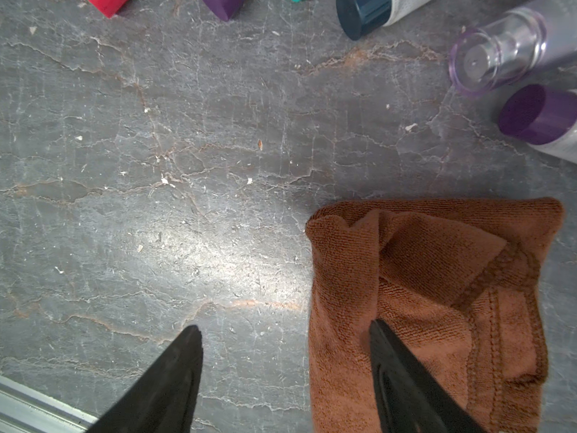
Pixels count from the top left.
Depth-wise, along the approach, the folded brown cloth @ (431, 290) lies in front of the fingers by 36 mm.
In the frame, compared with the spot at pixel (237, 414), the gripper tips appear higher.
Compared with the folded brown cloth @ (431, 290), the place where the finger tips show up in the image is lower.
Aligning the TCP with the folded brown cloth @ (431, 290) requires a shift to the right.
